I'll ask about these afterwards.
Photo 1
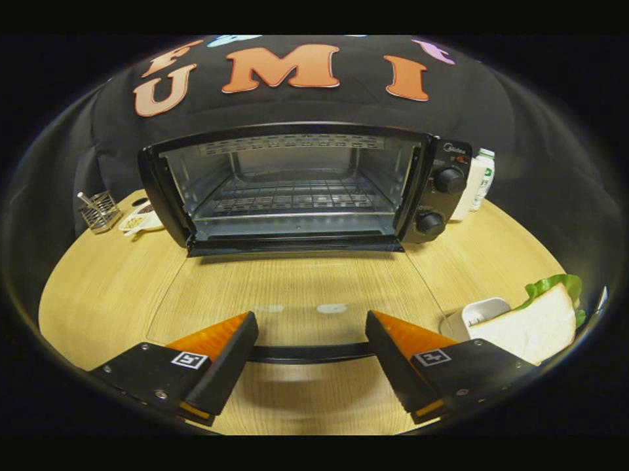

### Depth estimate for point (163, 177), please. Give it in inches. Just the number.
7.4

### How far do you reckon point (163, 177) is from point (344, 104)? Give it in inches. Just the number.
22.1

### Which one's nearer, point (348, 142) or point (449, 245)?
point (348, 142)

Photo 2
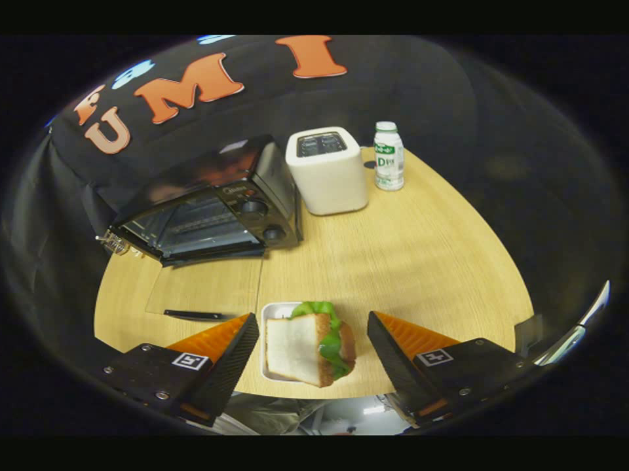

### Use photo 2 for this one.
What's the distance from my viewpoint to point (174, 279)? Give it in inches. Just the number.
16.4

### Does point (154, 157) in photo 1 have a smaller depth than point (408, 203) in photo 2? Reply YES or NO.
YES.

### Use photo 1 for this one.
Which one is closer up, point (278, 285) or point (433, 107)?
point (278, 285)

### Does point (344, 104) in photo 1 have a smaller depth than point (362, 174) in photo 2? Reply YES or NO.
NO.

